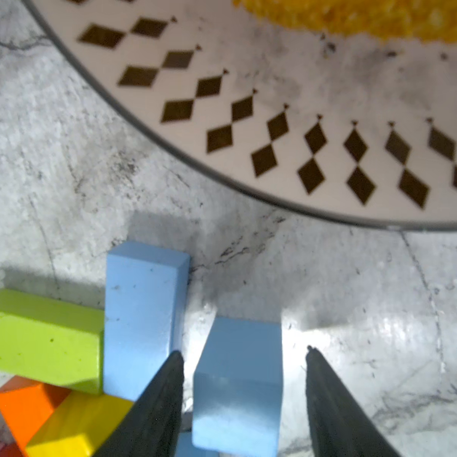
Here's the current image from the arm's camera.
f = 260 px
**Question:** In a photo editor, should I drag the orange brick seen at x=27, y=400 right or left to bring it horizontally closer to the blue brick seen at x=238, y=375?
**Answer:** right

**Question:** If a scanner bar swept this photo starting at its right side, which would it pass over sooner, the blue brick seen at x=238, y=375 or the green brick seen at x=37, y=337?
**Answer:** the blue brick

**Question:** Gripper yanks the orange brick seen at x=27, y=400 sideways, camera view: which way does it go, left or right?
**Answer:** right

**Question:** Suppose a hand presses on the camera-view left side of the green brick seen at x=37, y=337 and shoves it sideways; will the green brick seen at x=37, y=337 go away from the gripper or toward the gripper?
**Answer:** toward the gripper

